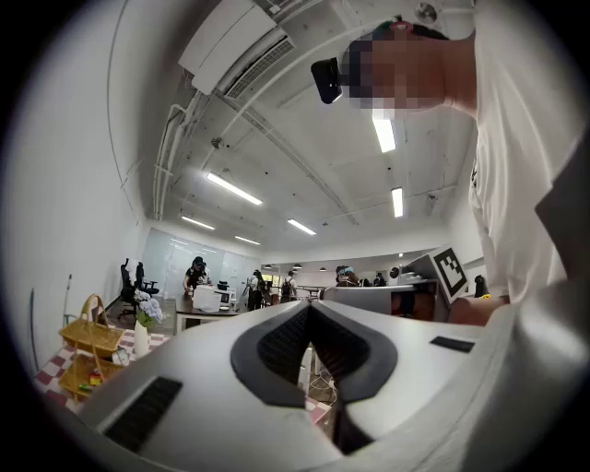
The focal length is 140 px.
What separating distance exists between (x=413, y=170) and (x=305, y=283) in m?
5.098

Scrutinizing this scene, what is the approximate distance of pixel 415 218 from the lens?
146.40 inches

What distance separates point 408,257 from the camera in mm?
4156

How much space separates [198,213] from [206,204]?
0.614 metres

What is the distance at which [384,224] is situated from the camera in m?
4.220

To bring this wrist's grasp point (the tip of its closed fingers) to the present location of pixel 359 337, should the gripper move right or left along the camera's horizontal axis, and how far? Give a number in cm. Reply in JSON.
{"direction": "right", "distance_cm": 2.0}

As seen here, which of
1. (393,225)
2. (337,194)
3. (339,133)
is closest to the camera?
(339,133)

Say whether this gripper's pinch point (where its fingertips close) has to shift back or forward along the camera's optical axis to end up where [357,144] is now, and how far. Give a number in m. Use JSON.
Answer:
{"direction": "forward", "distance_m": 1.904}

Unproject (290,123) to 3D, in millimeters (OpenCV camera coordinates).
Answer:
(-189, -1633, 1789)

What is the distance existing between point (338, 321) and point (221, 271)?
19.519 feet

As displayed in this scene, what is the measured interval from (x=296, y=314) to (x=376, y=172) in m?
3.165

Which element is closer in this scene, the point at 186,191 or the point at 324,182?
the point at 324,182

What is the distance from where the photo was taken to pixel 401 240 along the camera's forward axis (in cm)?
380.8

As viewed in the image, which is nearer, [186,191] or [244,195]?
[244,195]

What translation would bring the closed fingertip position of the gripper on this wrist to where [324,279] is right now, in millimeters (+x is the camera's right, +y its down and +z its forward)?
(817, 1758, 5045)

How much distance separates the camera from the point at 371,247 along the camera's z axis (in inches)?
167.29

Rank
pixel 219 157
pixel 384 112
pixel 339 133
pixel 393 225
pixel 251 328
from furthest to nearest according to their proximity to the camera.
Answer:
pixel 393 225 → pixel 219 157 → pixel 339 133 → pixel 384 112 → pixel 251 328

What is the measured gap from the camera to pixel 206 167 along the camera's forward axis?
9.120ft

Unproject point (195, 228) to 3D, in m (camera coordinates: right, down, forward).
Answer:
(-4.055, -0.163, 4.522)

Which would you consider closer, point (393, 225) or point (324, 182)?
point (324, 182)

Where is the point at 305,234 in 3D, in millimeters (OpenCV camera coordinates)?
(94, 87, 5711)

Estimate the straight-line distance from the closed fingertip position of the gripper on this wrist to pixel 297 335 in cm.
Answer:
3.3

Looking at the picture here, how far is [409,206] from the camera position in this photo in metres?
3.462

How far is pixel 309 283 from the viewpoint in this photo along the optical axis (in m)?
5.394

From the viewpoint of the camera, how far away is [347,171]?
266.2 centimetres

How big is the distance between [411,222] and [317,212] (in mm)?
3059

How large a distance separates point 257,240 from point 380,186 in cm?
527.9
